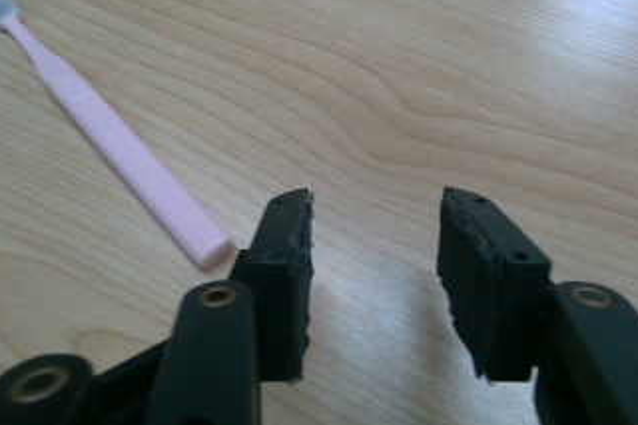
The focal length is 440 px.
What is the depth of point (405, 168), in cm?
14.7
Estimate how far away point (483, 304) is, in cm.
7.6
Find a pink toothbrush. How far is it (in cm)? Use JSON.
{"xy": [202, 238], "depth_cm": 13.5}
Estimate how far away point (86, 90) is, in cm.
16.7
